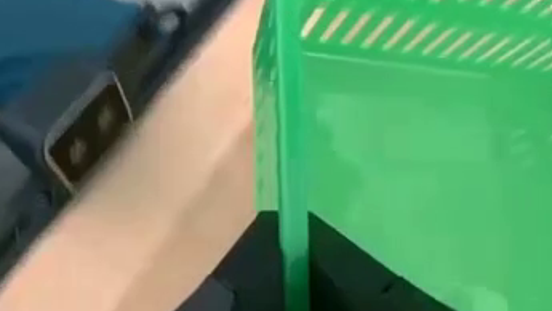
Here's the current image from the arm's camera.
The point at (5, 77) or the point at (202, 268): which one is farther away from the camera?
the point at (5, 77)

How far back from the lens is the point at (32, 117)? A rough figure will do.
18 cm

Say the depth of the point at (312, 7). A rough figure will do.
16 cm

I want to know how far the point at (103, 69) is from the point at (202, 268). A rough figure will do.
9 cm

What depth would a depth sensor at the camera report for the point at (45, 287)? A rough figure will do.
21 cm

